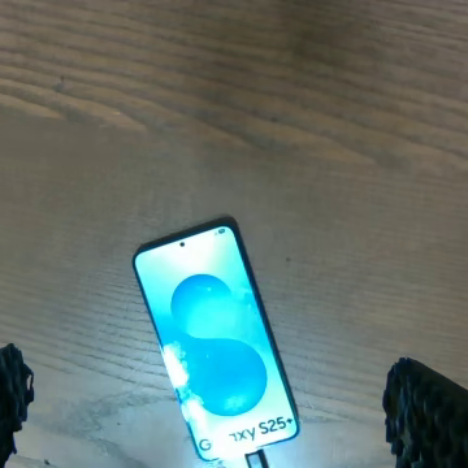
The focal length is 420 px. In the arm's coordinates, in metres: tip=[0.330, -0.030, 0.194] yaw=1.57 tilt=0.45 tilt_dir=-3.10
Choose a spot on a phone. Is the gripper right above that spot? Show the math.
Phone: pixel (198, 286)
Spot straight below the gripper: (210, 280)
Error right in the picture ≈ -0.008 m
Error up in the picture ≈ -0.004 m
Picture right, in the arm's axes = (cos(yaw), sin(yaw)) = (cos(1.57), sin(1.57)) = (0.001, 1.000)
Picture up, in the arm's axes = (-sin(yaw), cos(yaw)) = (-1.000, 0.001)
Move = error right * picture right + error up * picture up = -0.008 * (0.001, 1.000) + (-0.004) * (-1.000, 0.001) = (0.004, -0.008) m
Goal = tip + move = (0.330, -0.030) + (0.004, -0.008) = (0.334, -0.038) m
Distance to move = sqrt(0.004^2 + (-0.008)^2) = 0.009 m
Lined up (within 0.02 m)? 0.009 < 0.02, so yes
